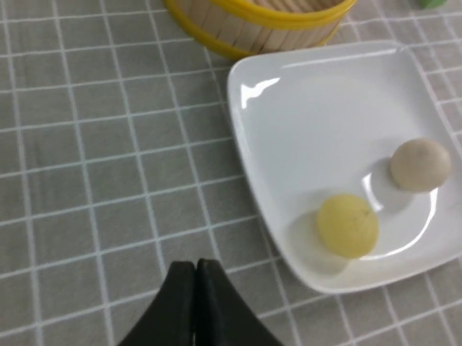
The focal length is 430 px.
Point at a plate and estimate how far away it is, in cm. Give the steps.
Position in the image: (301, 96)
Endpoints: (308, 49), (404, 278)
Span in the image = √((404 - 308)² + (278 - 49)²) = 248 px
Physical span ≈ 24.4 cm
Depth = focal length · physical span / span in the image = 430 · 24.4 / 248 = 42.3 cm
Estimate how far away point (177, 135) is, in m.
0.412
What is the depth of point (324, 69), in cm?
46.7
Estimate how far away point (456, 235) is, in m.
0.413
